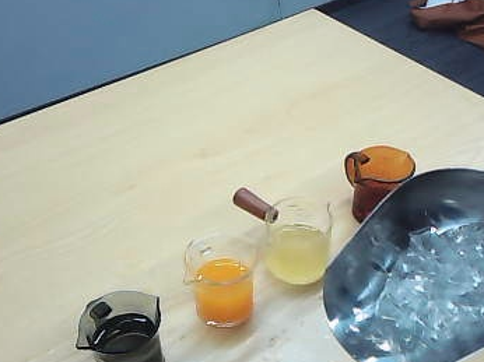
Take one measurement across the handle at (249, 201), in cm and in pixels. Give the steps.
Physical size ≈ 4.9 cm
Edge pixels: (234, 192), (276, 218)
Apparent size = √((276 - 234)² + (218 - 192)²) = 49 px
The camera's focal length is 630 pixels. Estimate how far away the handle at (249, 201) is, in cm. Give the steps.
Depth = focal length × physical size / apparent size = 630 × 4.9 / 49 = 63.0 cm
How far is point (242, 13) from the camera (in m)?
2.380
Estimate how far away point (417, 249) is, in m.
0.405
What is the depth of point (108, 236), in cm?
61.9
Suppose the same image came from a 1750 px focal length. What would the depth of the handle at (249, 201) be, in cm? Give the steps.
Depth = focal length × physical size / apparent size = 1750 × 4.9 / 49 = 175.0 cm
